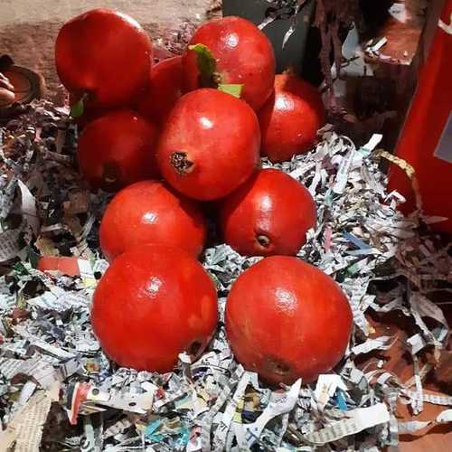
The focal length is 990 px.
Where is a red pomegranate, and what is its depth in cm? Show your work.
Location: (154, 308)
Edges: (105, 352), (201, 265)
Span in pixels = √((201 − 105)² + (352 − 265)²) = 130 px
Physical span ≈ 9.0 cm
Depth = focal length × physical span ÷ span in pixels = 990 × 9.0 ÷ 130 = 68.5 cm
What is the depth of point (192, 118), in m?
0.734
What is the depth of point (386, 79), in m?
0.911
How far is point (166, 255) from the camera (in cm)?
71.0
